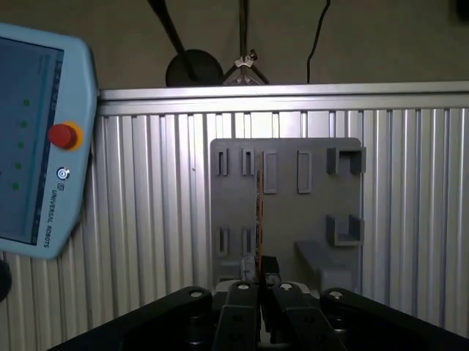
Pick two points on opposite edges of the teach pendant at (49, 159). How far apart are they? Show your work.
True span ~ 29.2 cm
Edge pixels: (49, 32), (49, 258)
Apparent span = 258 - 32 = 226 px
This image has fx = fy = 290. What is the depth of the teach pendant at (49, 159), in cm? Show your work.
Depth = focal length * true span / apparent span = 290 * 29.2 / 226 = 37.5 cm
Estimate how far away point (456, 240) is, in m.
0.407
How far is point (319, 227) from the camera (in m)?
0.403
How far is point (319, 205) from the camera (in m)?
0.401
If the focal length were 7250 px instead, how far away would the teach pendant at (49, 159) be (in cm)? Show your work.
Depth = focal length * true span / apparent span = 7250 * 29.2 / 226 = 936.7 cm
